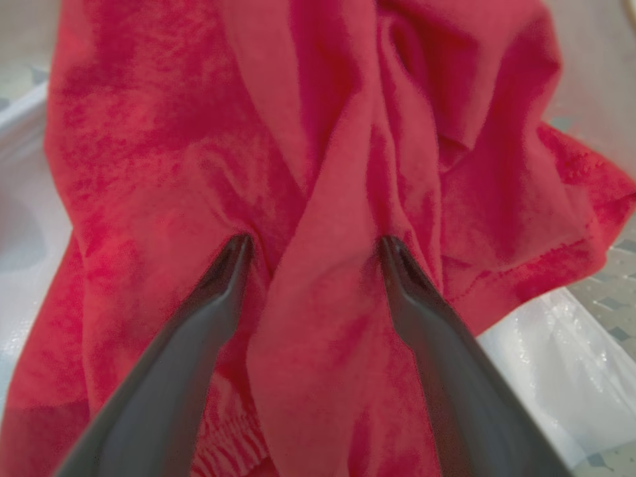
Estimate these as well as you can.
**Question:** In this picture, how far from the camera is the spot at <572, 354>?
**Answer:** around 137 mm

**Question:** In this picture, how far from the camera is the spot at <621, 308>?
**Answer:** around 121 mm

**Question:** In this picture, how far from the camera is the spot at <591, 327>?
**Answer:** around 132 mm

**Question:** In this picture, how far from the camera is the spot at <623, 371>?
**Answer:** around 125 mm

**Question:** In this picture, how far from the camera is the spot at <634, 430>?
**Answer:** around 120 mm

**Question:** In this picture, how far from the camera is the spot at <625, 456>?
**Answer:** around 118 mm

